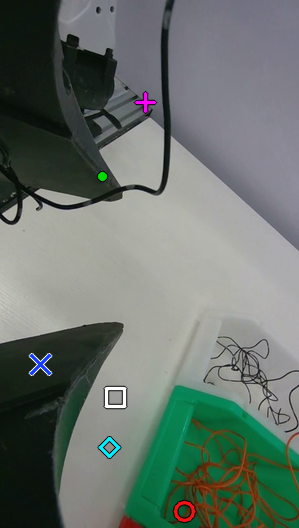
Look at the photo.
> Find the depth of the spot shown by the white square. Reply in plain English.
292mm, roughly.
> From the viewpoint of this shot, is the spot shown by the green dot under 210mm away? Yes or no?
Yes.
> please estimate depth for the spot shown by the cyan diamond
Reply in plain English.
Roughly 266mm.
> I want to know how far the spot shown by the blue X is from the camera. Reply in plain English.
88mm or so.
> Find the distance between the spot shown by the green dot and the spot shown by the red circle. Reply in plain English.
My estimate is 325mm.
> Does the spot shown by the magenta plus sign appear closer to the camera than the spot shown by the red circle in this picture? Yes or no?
No.
